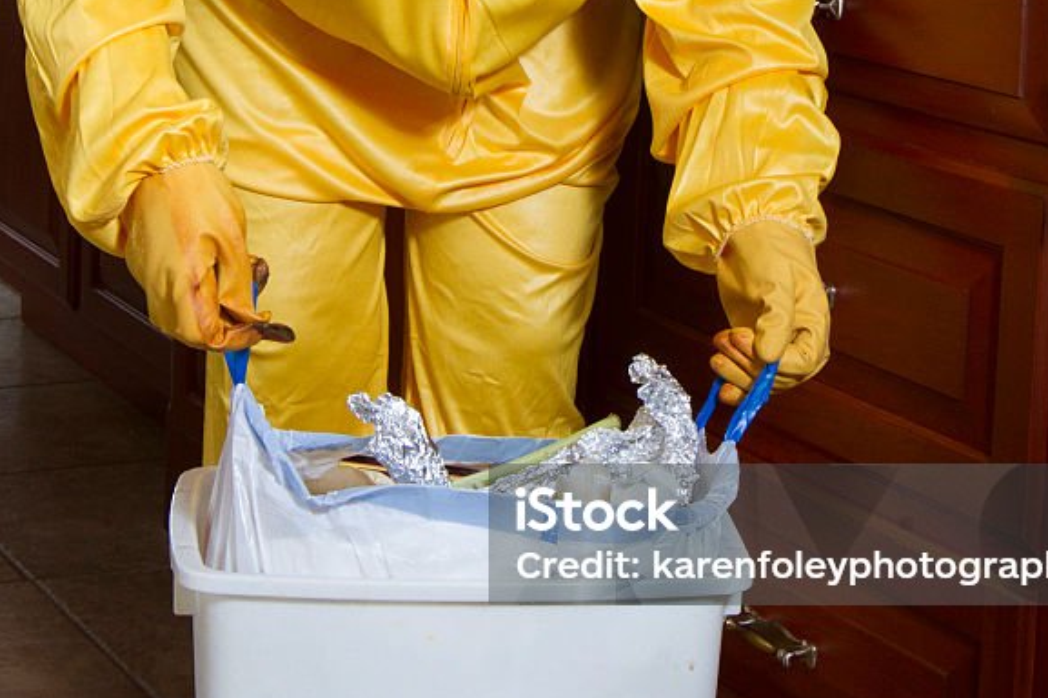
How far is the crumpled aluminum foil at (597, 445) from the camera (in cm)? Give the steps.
Endpoints: (494, 475), (706, 452)
Physical size: about 14.1 cm
Apparent size = sqrt((706 - 494)^2 + (475 - 452)^2) = 213 px
Focal length: about 2210 px
Distance = focal length * physical size / apparent size = 2210 * 14.1 / 213 = 146.3 cm
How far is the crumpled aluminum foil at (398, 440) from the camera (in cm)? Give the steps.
Endpoints: (348, 398), (449, 484)
Physical size: about 8.7 cm
Apparent size = sqrt((449 - 348)^2 + (484 - 398)^2) = 133 px
Distance = focal length * physical size / apparent size = 2210 * 8.7 / 133 = 144.6 cm
